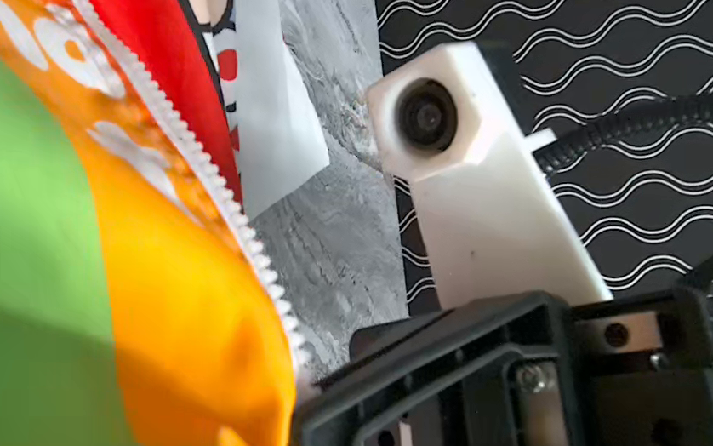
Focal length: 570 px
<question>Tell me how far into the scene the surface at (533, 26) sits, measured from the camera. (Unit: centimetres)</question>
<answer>It's 68.4 cm away.</answer>
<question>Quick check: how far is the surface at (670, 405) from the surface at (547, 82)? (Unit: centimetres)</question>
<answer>approx 58.0 cm</answer>
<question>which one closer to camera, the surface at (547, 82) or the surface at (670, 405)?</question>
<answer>Pretty sure it's the surface at (670, 405).</answer>
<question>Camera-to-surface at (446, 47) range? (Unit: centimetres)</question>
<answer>Looks like 16.9 cm.</answer>
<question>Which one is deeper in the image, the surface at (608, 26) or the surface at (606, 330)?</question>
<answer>The surface at (608, 26) is the more distant one.</answer>
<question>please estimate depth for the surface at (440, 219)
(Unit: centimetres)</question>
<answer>Estimated at 18.8 cm.</answer>
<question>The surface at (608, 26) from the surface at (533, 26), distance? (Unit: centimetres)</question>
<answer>Approximately 7.6 cm.</answer>
